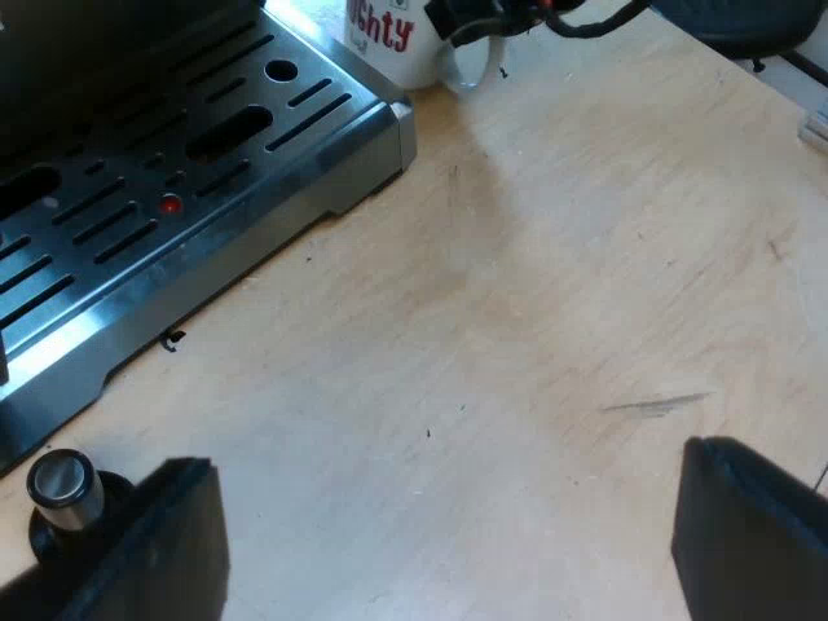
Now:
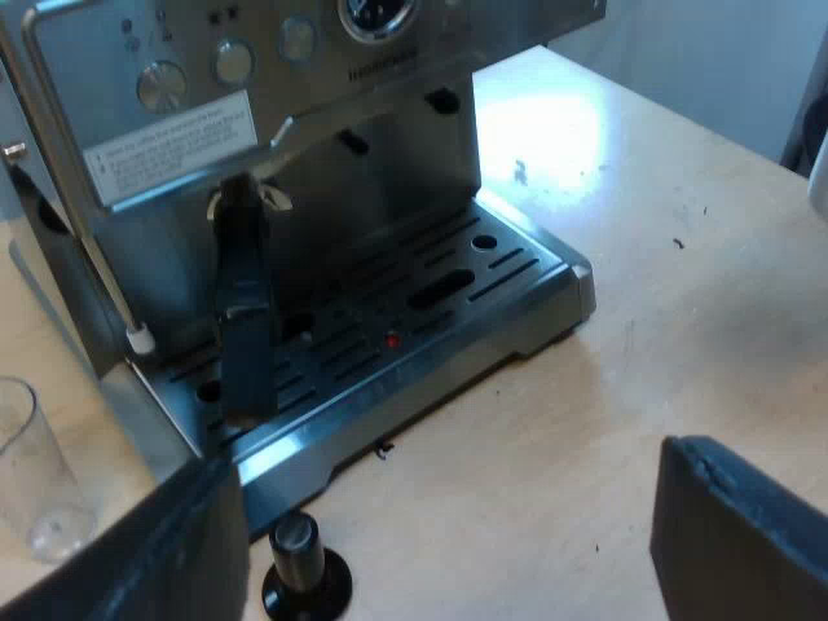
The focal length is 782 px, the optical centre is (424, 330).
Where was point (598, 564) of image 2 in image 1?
[429, 452]
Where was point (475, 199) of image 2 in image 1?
[265, 11]
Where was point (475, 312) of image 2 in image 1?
[276, 165]
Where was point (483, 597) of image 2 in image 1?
[305, 504]
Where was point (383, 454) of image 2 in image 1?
[172, 345]
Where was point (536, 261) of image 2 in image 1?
[347, 98]
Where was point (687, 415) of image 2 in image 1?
[516, 275]
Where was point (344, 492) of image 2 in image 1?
[126, 396]
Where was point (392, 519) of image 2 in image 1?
[190, 424]
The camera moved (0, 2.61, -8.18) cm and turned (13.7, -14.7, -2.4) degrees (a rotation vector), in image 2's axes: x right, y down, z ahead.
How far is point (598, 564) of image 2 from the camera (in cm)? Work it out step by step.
In image 1: (429, 452)
Lens distortion: small
With the camera's turn undone = (429, 452) rotated by (-13.7, 14.7, 2.4) degrees = (633, 669)
Shift in y = 669 − 564 = 105 px
Pixels from centre = 669 − 330 = 339 px
Depth = (focal length × move down − pixels from centre × move ahead) / shift = (782 × 2.61 − 339 × (-8.18)) / 105 = (2041.02 − (-2773.02)) / 105 = 4814.04 / 105 = 45.8 cm
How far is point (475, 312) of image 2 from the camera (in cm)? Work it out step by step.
In image 1: (276, 165)
Lens distortion: small
With the camera's turn undone = (276, 165) rotated by (-13.7, 14.7, 2.4) degrees = (483, 355)
Shift in y = 355 − 312 = 43 px
Pixels from centre = 355 − 330 = 25 px
Depth = (focal length × move down − pixels from centre × move ahead) / shift = (782 × 2.61 − 25 × (-8.18)) / 43 = (2041.02 − (-204.5)) / 43 = 2245.52 / 43 = 52.2 cm
